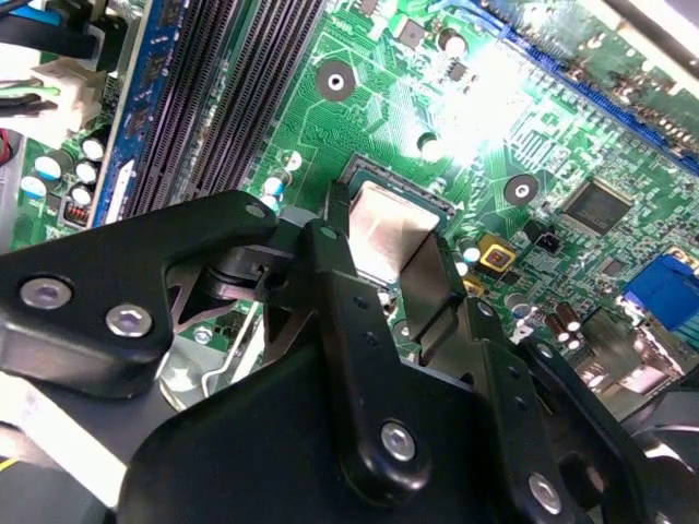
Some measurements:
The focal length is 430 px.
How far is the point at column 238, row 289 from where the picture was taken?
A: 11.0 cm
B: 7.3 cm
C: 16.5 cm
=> A
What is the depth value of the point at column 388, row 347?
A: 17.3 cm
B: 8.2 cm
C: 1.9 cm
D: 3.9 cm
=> B
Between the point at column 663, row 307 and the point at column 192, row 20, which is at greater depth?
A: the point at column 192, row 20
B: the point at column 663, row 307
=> B
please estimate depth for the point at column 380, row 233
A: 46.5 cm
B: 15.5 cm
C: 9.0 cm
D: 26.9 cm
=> B
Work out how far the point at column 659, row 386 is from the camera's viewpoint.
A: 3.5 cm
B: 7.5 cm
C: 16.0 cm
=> C
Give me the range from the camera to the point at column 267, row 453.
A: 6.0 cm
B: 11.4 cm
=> A
